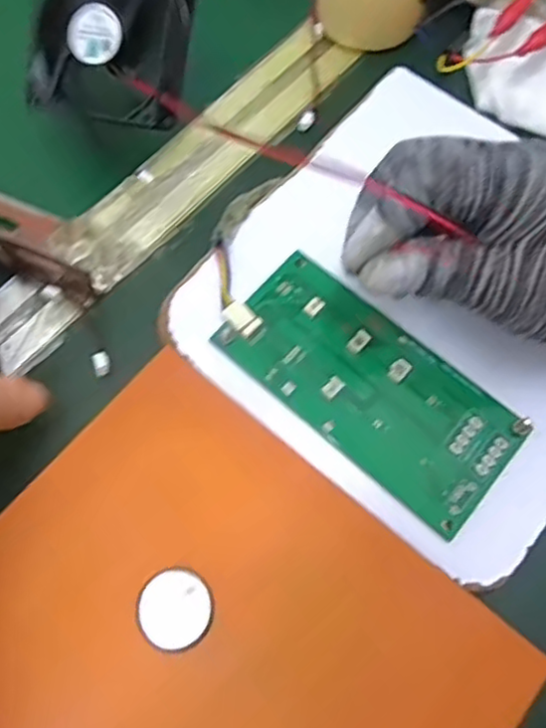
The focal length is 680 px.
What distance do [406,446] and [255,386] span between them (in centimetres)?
7.1

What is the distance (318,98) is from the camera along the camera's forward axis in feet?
1.30

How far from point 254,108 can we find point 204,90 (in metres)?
0.12

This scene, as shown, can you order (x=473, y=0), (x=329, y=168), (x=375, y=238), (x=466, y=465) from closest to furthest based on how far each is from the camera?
1. (x=375, y=238)
2. (x=466, y=465)
3. (x=329, y=168)
4. (x=473, y=0)

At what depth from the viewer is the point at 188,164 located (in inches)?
14.92

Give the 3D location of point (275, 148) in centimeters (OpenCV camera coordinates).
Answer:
(0.1, -12.3, 38.3)

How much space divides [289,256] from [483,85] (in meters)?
0.16

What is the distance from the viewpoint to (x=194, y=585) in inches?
10.93

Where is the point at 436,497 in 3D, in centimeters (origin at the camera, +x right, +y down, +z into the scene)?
(6.8, 5.6, 30.0)

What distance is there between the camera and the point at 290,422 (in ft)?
1.01

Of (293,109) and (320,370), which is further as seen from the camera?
(293,109)

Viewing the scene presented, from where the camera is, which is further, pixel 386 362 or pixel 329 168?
pixel 329 168

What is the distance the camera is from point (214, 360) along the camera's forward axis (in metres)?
0.32

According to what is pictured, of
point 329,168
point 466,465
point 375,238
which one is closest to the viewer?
point 375,238

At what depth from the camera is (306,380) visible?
1.032ft

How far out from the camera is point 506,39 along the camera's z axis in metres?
0.39

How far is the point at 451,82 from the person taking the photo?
0.39 m

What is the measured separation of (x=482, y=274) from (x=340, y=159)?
4.87 inches

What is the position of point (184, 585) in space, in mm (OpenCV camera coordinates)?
(-36, 88, 277)

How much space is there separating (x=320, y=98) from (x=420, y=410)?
0.20 m

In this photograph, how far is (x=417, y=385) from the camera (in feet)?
1.04

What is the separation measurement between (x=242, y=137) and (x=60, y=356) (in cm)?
16.2

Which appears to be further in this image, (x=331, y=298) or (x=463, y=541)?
(x=331, y=298)
